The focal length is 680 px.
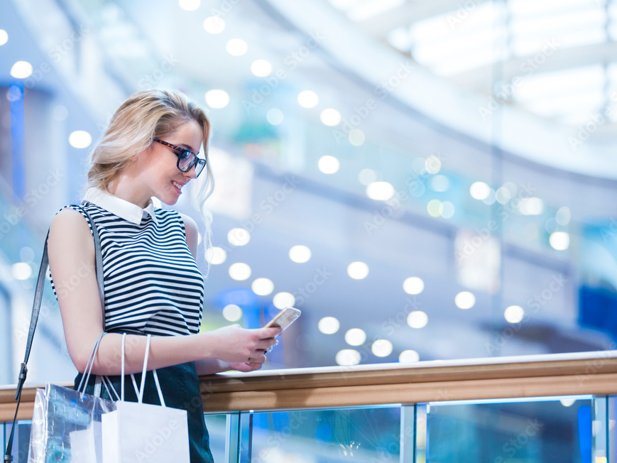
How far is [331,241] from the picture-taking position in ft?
35.0

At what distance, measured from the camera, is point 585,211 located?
476 inches

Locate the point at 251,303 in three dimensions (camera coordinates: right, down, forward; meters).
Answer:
(-0.90, 1.15, 10.92)

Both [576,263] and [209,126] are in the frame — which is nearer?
[209,126]

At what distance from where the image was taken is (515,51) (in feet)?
36.9

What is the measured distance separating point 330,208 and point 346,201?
300mm

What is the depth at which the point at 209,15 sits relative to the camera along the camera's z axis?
8742mm

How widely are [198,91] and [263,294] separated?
369cm

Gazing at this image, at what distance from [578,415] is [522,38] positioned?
36.1ft

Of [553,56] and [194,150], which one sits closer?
[194,150]

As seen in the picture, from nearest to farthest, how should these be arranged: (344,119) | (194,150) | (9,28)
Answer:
1. (194,150)
2. (9,28)
3. (344,119)

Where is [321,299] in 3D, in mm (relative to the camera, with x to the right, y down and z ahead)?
(230, 1213, 12236)

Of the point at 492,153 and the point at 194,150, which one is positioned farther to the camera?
the point at 492,153

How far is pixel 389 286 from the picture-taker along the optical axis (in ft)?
37.2

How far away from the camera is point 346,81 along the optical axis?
10.4 m

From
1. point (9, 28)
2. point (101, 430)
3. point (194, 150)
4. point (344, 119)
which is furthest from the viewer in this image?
point (344, 119)

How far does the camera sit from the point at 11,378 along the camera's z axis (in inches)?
223

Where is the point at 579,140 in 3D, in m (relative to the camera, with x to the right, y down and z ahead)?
(5.01, -1.68, 12.54)

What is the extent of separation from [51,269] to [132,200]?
219 mm

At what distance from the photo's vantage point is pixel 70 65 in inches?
268

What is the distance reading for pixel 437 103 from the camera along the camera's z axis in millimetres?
11671

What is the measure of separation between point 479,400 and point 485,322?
1120cm

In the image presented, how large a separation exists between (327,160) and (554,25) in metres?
4.41
